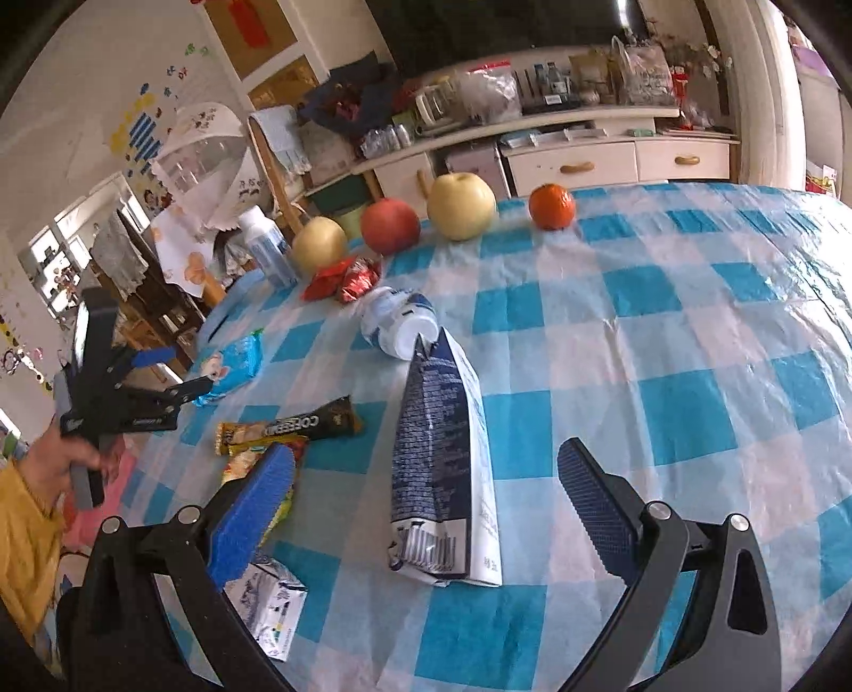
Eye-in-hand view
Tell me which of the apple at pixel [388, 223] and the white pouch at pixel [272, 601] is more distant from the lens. The apple.
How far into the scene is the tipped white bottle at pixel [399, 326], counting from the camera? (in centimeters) 23.2 centimeters.
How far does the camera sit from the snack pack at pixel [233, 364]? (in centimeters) 31.2 centimeters.
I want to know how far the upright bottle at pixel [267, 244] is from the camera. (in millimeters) 408 millimeters.
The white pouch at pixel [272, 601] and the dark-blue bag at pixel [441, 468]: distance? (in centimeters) 12.1 centimeters.
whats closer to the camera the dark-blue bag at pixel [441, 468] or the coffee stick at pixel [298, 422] The dark-blue bag.
